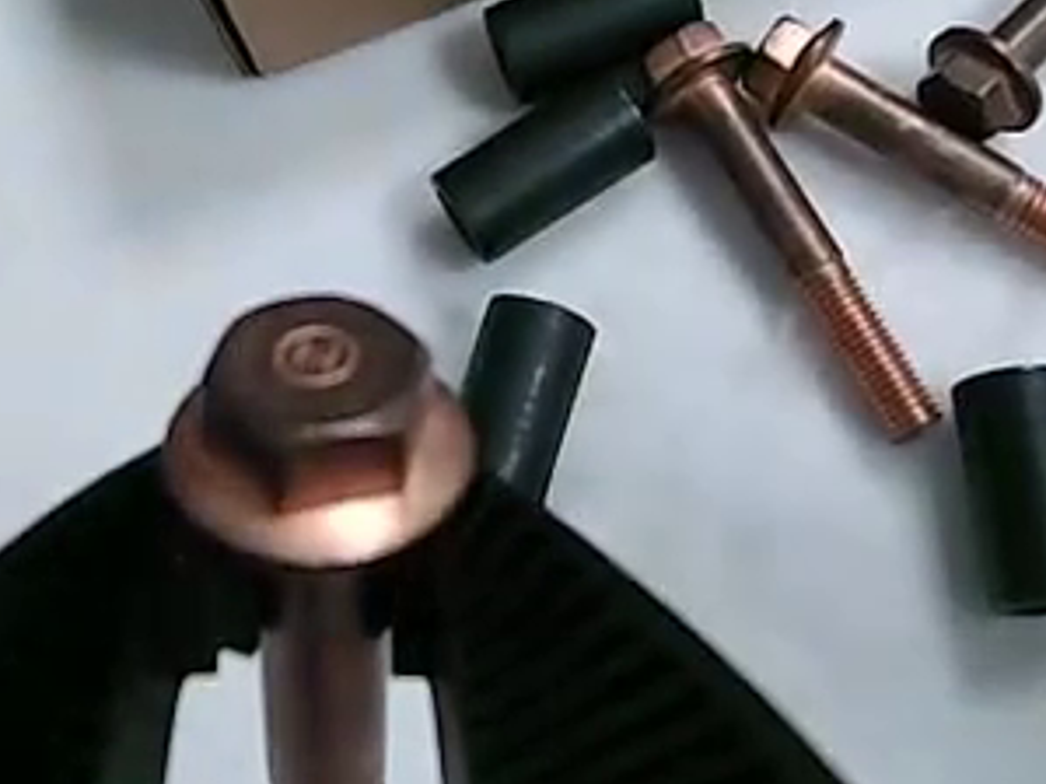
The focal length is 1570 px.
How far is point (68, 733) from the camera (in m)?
0.095
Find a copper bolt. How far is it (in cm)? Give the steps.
Position in the image: (690, 68)
Edges: (676, 36), (894, 439)
Size in pixels = √((894 − 676)² + (439 − 36)²) = 458 px
Actual size ≈ 7.3 cm
Distance from the camera = focal length × actual size ÷ size in pixels = 1570 × 7.3 ÷ 458 = 25.0 cm
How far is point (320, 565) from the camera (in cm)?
11.4
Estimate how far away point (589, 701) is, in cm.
10.1
